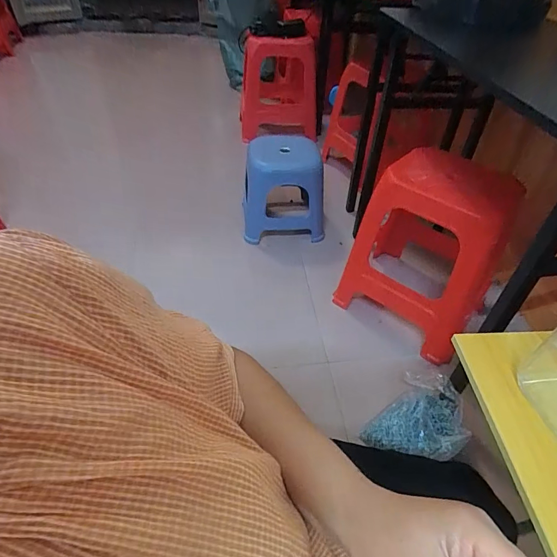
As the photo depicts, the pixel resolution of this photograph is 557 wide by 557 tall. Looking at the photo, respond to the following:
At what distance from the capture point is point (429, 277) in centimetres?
132.9

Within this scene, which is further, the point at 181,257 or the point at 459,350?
the point at 181,257

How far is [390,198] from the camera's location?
101.2cm

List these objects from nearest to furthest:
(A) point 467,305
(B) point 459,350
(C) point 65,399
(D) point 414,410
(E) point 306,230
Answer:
(C) point 65,399 < (B) point 459,350 < (D) point 414,410 < (A) point 467,305 < (E) point 306,230

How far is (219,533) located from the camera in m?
0.204

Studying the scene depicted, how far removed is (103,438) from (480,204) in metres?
1.026

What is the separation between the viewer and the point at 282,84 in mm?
2345

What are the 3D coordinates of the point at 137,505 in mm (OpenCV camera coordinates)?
(-68, 109, 188)

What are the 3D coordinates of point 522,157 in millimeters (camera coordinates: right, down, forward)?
(807, -400, 1266)

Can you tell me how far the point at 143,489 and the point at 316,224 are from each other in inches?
54.73

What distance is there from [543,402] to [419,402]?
49.6cm

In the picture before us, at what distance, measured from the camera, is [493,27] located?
1066mm

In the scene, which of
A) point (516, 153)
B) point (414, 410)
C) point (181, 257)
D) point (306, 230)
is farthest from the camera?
point (181, 257)

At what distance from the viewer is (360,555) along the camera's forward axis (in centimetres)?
22.2

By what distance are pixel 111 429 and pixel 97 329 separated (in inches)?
2.34

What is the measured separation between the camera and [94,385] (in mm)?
206

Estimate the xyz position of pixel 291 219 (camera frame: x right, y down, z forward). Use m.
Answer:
(0.055, -0.232, 1.549)

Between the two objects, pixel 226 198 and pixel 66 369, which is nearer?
pixel 66 369

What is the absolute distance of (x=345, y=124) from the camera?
2100 millimetres

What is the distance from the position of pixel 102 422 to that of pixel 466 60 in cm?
138.3

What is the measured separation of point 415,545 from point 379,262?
130.2cm

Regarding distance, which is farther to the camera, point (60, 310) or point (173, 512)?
point (60, 310)

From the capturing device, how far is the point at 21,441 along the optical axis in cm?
17.3
